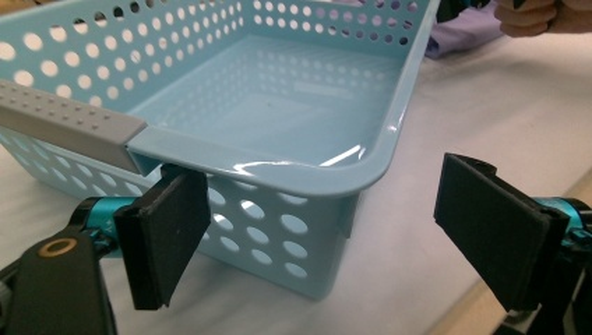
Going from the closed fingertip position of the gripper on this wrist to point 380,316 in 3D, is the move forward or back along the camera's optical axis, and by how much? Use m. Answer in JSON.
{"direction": "forward", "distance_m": 0.024}

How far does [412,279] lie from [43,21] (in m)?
0.261

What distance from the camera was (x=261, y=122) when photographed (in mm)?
245

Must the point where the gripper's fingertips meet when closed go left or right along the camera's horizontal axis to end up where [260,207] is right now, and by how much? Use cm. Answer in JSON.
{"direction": "left", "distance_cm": 2.1}

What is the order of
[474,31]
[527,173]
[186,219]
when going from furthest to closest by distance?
[474,31] → [527,173] → [186,219]

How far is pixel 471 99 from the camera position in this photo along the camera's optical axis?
278 mm

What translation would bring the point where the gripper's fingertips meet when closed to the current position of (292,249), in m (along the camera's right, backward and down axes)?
(-0.011, 0.009, 0.026)

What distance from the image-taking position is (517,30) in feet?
0.980

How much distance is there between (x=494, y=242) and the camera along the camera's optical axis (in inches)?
3.05

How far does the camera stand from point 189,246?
0.277ft

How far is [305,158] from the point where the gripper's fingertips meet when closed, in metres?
0.103

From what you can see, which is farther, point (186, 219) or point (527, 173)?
point (527, 173)

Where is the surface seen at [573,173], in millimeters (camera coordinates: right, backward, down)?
(190, -207, 4)

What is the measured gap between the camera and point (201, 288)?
143 mm

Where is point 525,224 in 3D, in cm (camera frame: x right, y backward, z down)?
(5.2, -6.8, 1.3)

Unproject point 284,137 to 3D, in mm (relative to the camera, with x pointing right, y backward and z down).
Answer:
(-9, -232, -23)

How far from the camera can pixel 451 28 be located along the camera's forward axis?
339 millimetres

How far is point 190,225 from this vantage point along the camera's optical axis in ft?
0.279

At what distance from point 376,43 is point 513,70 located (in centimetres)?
15.2

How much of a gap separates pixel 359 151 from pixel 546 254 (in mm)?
159

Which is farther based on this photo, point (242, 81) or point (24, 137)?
point (242, 81)

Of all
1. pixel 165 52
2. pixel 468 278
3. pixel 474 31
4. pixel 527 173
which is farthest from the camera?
pixel 474 31

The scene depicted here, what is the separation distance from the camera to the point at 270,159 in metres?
0.080

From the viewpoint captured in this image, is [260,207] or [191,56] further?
[191,56]

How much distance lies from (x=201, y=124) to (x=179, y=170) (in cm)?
16.6

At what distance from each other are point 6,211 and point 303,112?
20.6 centimetres

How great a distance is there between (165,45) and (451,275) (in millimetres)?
279
